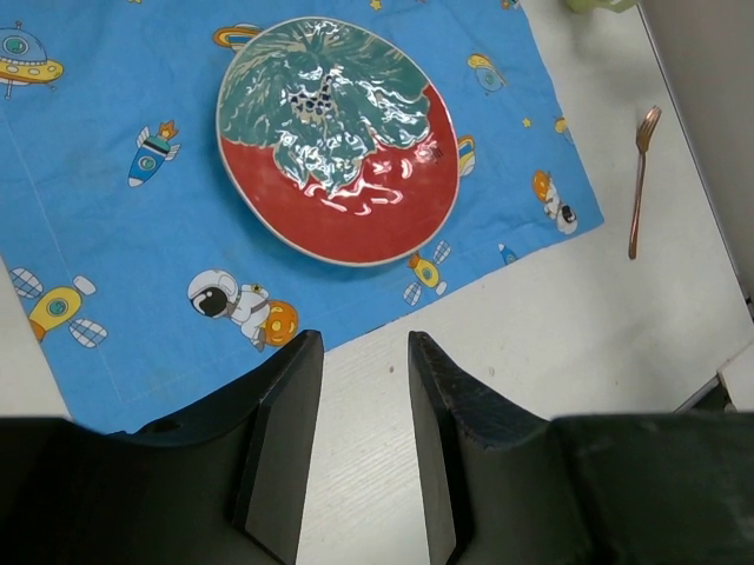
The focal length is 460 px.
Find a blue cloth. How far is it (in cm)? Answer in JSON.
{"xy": [143, 64], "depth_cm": 34.0}
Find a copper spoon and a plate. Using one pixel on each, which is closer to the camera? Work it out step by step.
Copper spoon: at (648, 124), depth ~ 60.3 cm
Plate: at (336, 135), depth ~ 39.3 cm
Depths: 39.3 < 60.3
Closer: plate
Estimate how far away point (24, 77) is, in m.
0.305
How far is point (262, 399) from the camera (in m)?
0.088
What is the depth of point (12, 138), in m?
0.298
